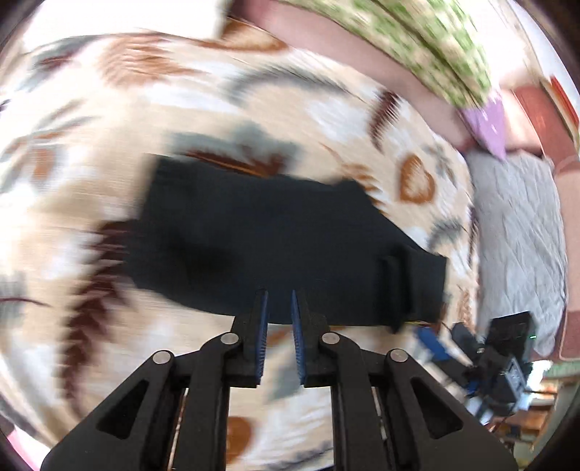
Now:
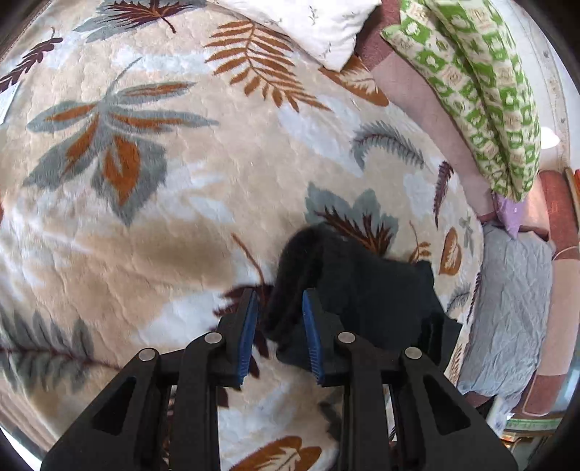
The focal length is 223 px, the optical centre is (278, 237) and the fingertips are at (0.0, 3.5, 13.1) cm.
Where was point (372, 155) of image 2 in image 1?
[260, 95]
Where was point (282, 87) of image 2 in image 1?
[153, 72]
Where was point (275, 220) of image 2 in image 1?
[137, 168]
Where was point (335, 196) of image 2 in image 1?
[206, 137]
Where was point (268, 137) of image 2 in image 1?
[134, 111]
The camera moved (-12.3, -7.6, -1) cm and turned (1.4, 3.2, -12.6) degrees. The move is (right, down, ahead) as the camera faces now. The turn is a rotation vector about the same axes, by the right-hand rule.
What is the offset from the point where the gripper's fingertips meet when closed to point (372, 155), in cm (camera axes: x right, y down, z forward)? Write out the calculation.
Same point in image 1: (260, 95)
Lens distortion: too large to triangulate
Depth by eye ≈ 26.2 cm
Right of the camera ≈ 12.4 cm
Down from the camera ≈ -10.8 cm
From the fingertips = (right, down, depth) - fingertips = (12.4, -10.8, 26.2) - (0.0, 3.5, 13.1) = (12.4, -14.3, 13.1) cm
Between the fingers? no
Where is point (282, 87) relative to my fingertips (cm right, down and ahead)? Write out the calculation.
Same point in image 1: (153, 72)
Lens distortion: too large to triangulate
Depth by eye ≈ 20.0 cm
Right of the camera ≈ 0.4 cm
Down from the camera ≈ -16.1 cm
From the fingertips = (right, down, depth) - fingertips = (0.4, -16.1, 20.0) - (0.0, 3.5, 13.1) = (0.4, -19.6, 6.9) cm
Between the fingers? no
